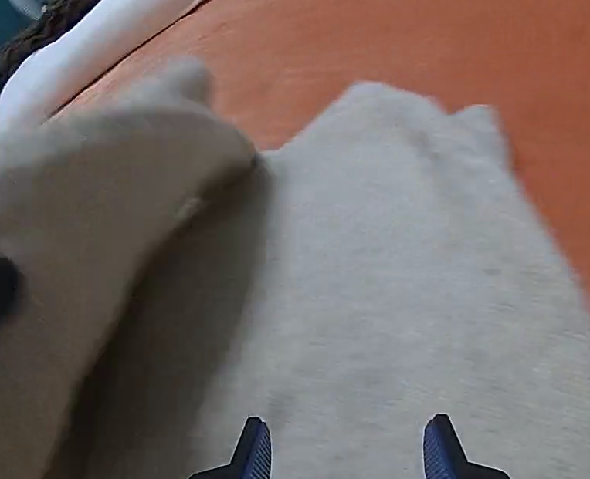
Q1. In terms of depth, which comes first from the camera: point (x=545, y=182) or point (x=403, y=408)?
A1. point (x=403, y=408)

Q2. So which is further, point (x=449, y=80) or point (x=139, y=373)?
A2. point (x=449, y=80)

Q3. What distance is point (x=202, y=327) from the camera at?
A3. 22.8 centimetres

Q4. What's the range from the camera to point (x=255, y=433)?
A4. 10.8 centimetres

Q5. Estimate the camera's range to point (x=486, y=241).
A5. 18.3 centimetres

